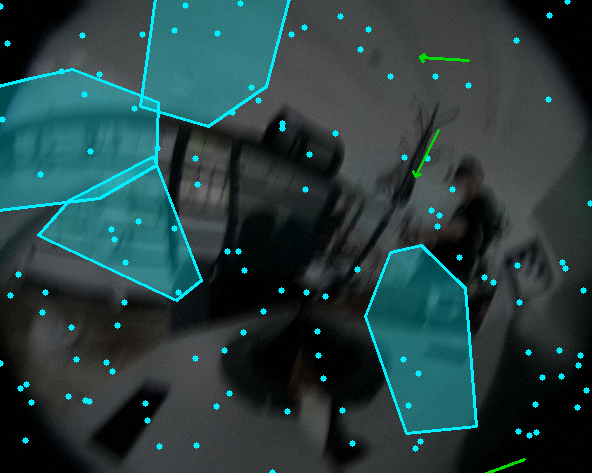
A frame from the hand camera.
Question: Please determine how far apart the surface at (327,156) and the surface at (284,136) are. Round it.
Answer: ~8 inches

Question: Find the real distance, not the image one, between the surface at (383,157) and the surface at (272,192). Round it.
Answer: 134 inches or so.

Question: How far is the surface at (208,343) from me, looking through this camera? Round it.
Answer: 2 inches from the camera.

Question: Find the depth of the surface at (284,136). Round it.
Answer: Around 18 inches.

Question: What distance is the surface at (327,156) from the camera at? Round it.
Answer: Roughly 22 inches from the viewpoint.

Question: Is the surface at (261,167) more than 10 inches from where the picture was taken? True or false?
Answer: true

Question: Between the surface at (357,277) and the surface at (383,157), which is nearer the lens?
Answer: It looks like the surface at (357,277) is nearer.

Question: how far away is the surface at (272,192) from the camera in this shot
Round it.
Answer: Estimated at 20 inches.

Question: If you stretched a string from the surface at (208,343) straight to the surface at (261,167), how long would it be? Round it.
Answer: Roughly 21 inches.

